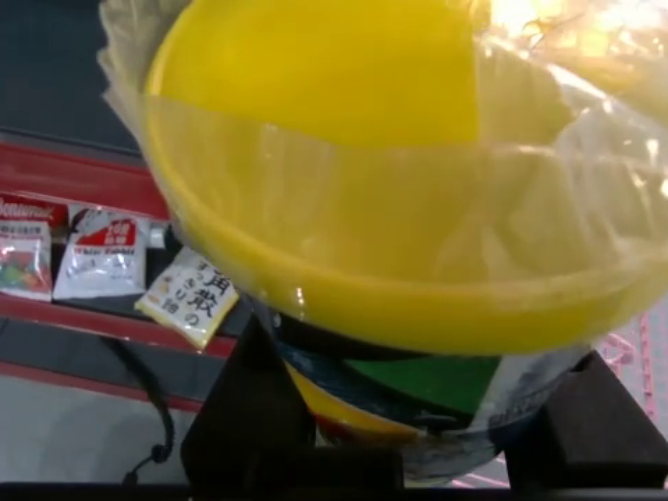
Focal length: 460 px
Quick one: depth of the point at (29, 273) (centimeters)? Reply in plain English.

The camera sees the point at (29, 273) at a depth of 72 centimeters.

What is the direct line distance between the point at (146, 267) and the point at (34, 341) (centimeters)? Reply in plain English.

The distance from the point at (146, 267) to the point at (34, 341) is 56 centimeters.

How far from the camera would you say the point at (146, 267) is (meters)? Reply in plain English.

The point at (146, 267) sits 0.73 meters from the camera.

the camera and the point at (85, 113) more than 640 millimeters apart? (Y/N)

N

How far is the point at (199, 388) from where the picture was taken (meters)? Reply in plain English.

The depth of the point at (199, 388) is 1.05 meters.

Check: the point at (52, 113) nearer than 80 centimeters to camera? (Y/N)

Y

